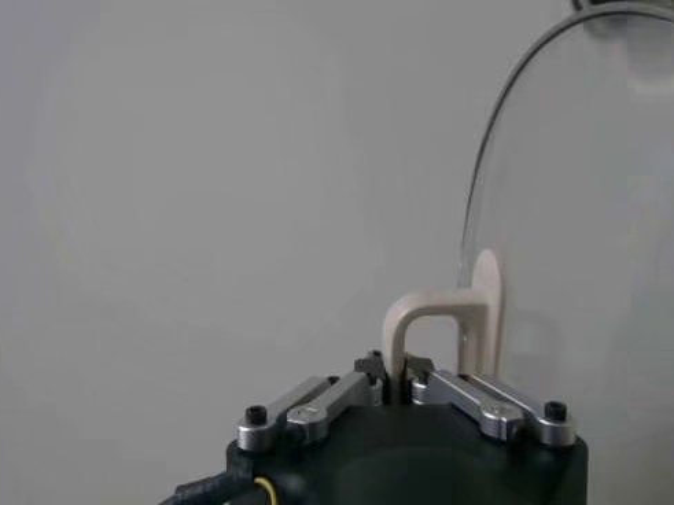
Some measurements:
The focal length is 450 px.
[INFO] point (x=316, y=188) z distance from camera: 0.613 meters
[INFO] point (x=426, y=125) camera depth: 0.562 meters
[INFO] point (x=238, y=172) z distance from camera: 0.633 meters
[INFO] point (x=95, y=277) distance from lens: 0.723 meters
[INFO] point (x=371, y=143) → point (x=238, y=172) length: 0.189 meters
